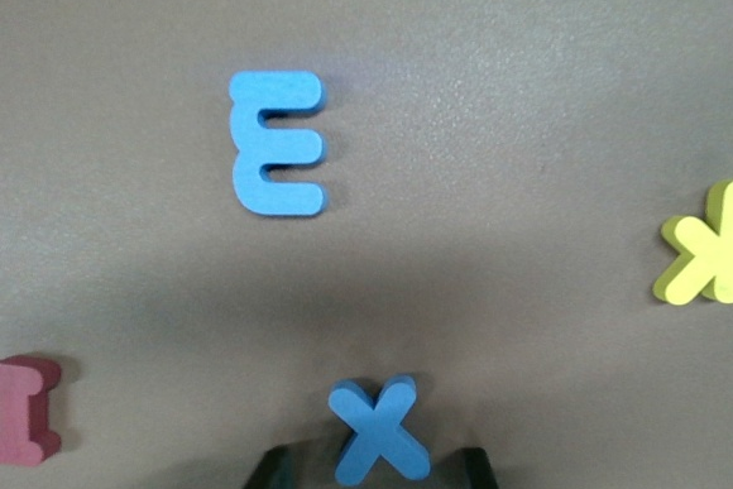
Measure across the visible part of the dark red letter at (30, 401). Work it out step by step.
True size ≈ 3.5 cm
Opposite edges: (30, 356), (30, 466)
Apparent size = 466 - 356 = 110 px
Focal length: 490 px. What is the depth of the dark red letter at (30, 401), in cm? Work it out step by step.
Distance = focal length · true size / apparent size = 490 · 3.5 / 110 = 15.6 cm
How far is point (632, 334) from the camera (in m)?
0.14
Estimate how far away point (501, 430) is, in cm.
15.2
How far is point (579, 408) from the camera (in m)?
0.15
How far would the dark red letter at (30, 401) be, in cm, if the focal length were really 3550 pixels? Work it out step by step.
Distance = focal length · true size / apparent size = 3550 · 3.5 / 110 = 113.0 cm
